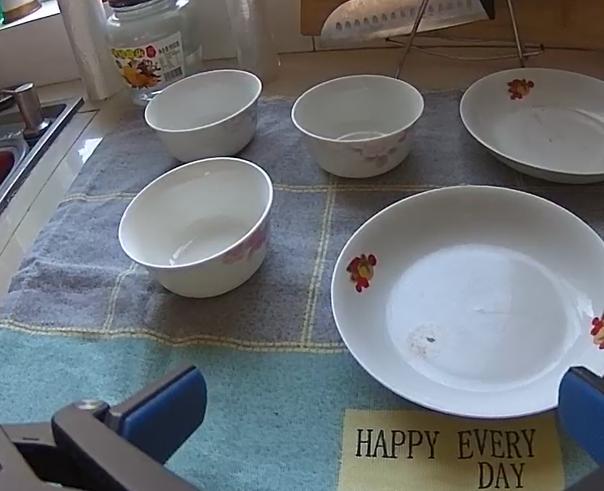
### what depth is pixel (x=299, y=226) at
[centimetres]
About 42.9 cm.

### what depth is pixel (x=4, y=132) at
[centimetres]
About 66.3 cm.

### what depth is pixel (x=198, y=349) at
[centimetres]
About 35.9 cm.

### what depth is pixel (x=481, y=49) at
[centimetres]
About 59.3 cm.

